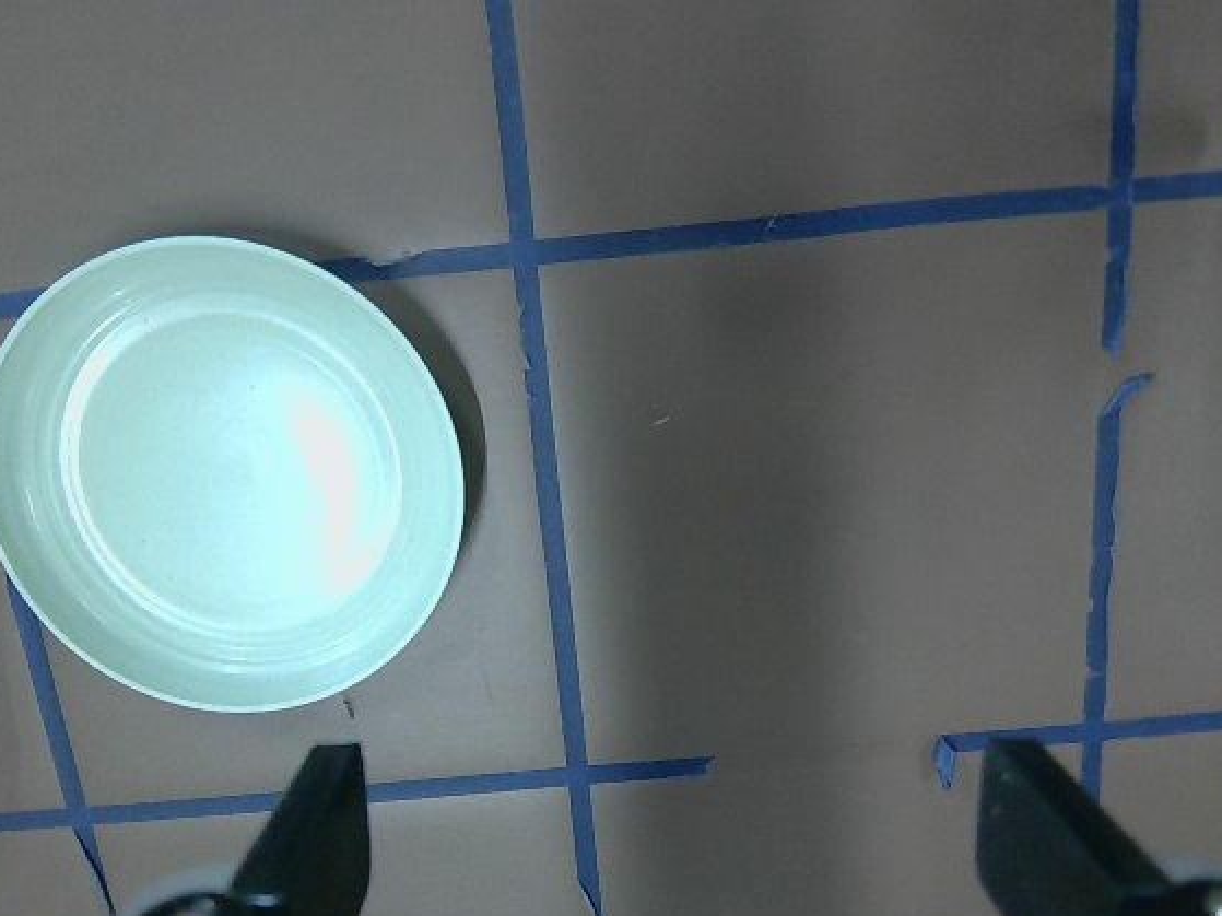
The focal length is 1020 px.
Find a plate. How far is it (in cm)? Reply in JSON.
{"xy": [221, 464], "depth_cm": 42.9}
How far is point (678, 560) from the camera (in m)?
0.446
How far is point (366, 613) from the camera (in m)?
0.439
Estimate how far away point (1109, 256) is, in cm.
41.0
